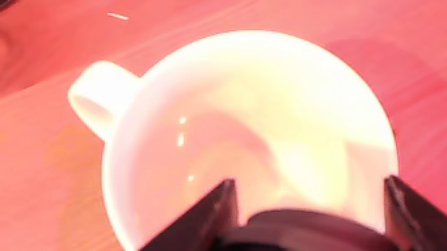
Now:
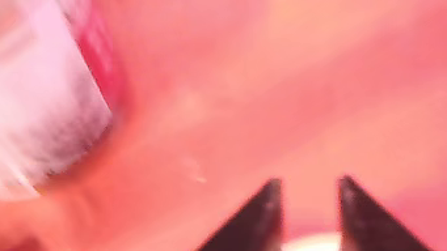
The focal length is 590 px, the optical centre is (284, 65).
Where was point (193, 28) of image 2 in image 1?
out of view
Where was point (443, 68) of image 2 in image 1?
out of view
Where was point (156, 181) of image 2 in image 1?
[74, 18]
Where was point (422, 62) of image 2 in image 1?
out of view
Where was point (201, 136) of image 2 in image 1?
out of view
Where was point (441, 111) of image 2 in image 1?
out of view
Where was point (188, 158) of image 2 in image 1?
out of view
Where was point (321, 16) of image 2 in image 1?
out of view
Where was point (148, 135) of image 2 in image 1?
out of view
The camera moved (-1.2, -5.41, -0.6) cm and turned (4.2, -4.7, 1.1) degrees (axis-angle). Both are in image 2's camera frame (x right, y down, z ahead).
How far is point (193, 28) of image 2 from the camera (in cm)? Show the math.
In image 1: out of view, so can't triangulate
Estimated depth ~ 32.3 cm
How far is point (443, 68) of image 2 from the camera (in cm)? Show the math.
In image 1: out of view, so can't triangulate
Estimated depth ~ 31.1 cm
